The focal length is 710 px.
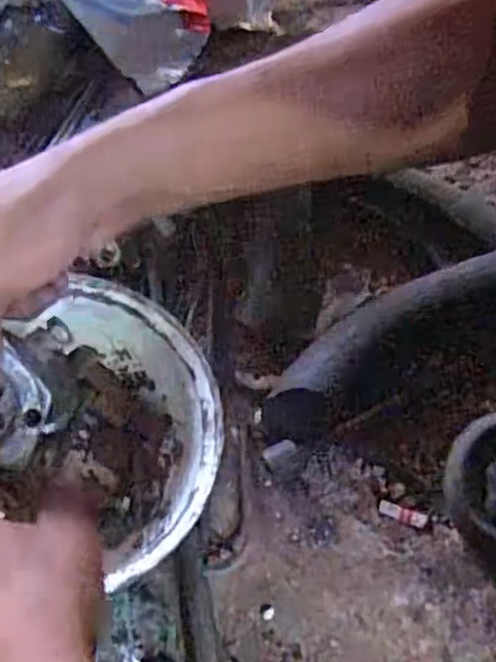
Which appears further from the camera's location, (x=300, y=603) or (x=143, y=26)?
(x=143, y=26)

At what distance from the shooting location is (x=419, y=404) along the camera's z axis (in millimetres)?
584

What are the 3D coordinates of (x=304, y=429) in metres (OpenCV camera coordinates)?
(0.043, 0.075, 0.571)

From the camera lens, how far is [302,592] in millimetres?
524

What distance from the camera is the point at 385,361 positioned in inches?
22.97

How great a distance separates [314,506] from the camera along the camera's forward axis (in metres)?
0.552

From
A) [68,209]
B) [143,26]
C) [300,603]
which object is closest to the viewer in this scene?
[68,209]

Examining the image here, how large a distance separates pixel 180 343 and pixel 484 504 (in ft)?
0.790

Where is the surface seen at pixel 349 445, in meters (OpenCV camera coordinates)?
(0.077, 0.086, 0.570)

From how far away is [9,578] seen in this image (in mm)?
293

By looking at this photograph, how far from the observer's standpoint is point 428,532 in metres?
0.545

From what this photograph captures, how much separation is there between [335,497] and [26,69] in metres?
0.565

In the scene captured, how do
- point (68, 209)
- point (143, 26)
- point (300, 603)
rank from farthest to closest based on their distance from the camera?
point (143, 26)
point (300, 603)
point (68, 209)

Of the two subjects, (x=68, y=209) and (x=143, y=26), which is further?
(x=143, y=26)

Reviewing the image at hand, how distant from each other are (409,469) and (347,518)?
0.062 metres

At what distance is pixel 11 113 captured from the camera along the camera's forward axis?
73.5 centimetres

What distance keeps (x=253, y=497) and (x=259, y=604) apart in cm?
7.3

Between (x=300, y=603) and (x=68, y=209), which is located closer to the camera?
(x=68, y=209)

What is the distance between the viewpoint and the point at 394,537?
0.544 m

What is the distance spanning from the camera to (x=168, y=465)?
21.16 inches

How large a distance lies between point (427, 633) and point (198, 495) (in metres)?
0.189

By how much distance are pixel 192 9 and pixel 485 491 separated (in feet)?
1.732

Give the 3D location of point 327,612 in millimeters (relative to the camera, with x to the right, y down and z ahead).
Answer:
(54, 193, 519)
